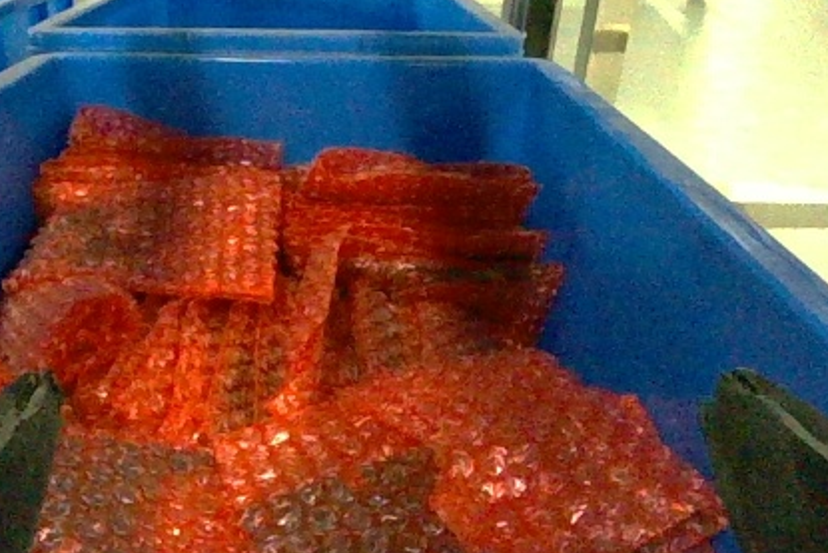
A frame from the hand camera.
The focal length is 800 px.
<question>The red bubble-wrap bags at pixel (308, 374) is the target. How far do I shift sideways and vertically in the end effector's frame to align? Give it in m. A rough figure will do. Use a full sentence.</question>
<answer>Move the gripper 0.01 m to the left and 0.15 m down.</answer>
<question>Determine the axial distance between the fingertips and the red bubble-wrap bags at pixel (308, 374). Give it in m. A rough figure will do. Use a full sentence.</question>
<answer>The forward offset of the red bubble-wrap bags at pixel (308, 374) from the gripper's fingertips along the approach axis is 0.17 m.</answer>
